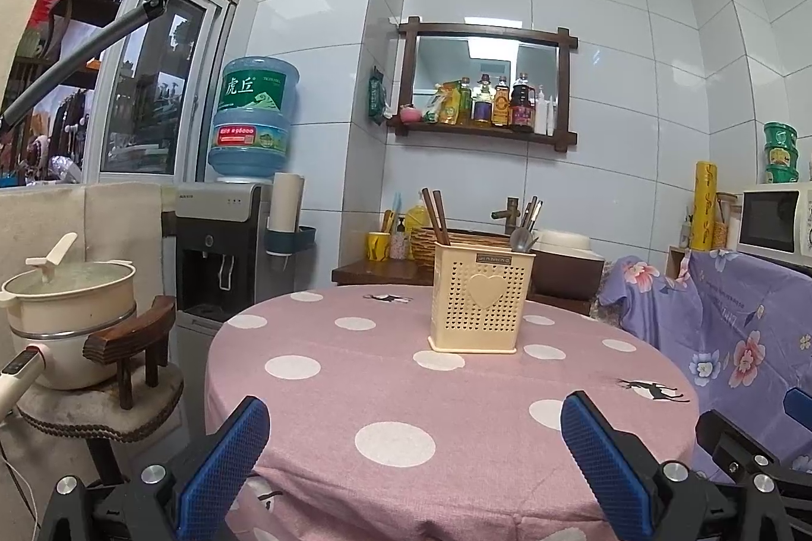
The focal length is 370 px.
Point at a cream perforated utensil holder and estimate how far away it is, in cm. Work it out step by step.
Location: (481, 287)
Edges: (432, 297), (523, 303)
Size in the image = sqrt((523 - 432)^2 + (303 - 297)^2) = 91 px
True size: about 13.8 cm
Distance = focal length * true size / size in the image = 370 * 13.8 / 91 = 56.1 cm
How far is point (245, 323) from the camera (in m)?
0.559
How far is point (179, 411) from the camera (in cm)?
107.0
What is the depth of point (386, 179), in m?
1.505
